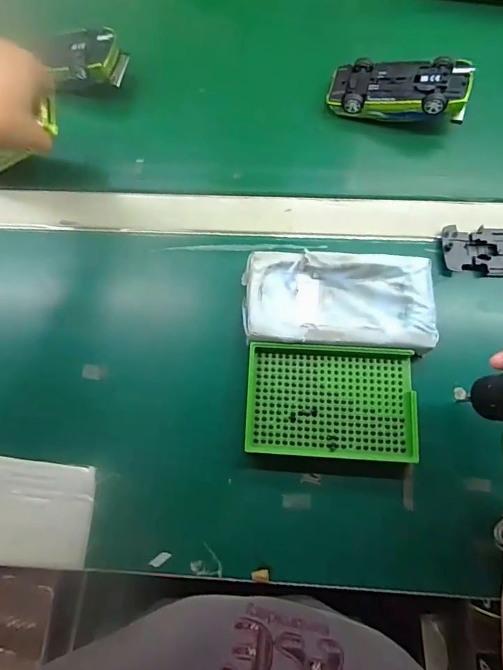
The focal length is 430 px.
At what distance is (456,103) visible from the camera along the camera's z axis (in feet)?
1.33

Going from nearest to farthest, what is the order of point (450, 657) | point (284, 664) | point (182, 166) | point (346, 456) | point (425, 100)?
point (284, 664), point (346, 456), point (425, 100), point (182, 166), point (450, 657)

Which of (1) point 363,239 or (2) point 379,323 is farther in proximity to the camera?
(1) point 363,239

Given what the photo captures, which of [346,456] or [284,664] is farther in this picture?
[346,456]

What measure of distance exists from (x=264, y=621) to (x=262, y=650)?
17 millimetres

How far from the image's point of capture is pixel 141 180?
0.48 meters

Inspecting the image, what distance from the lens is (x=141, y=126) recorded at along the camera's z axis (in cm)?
46.2

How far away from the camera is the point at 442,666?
548 millimetres

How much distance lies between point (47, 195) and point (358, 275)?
0.32m

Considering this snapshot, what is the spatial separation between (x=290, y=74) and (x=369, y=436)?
1.283 feet

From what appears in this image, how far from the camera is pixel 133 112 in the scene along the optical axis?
45.6cm

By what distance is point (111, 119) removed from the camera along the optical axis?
44.8cm

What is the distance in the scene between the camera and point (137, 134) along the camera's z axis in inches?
18.22

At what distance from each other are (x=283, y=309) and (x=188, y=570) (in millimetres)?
226

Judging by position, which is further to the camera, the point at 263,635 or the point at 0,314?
the point at 0,314

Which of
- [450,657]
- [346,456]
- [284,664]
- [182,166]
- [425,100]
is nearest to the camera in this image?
[284,664]

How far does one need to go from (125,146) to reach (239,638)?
453 mm

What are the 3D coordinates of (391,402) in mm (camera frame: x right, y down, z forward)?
(117, 56, 372)

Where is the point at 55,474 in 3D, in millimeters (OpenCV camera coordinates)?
(-169, 119, 373)

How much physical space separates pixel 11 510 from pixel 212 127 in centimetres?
43.1

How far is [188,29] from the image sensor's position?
45.7 cm

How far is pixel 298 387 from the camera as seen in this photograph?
375 mm

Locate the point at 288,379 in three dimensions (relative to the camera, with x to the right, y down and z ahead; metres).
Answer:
(0.032, 0.037, 0.377)
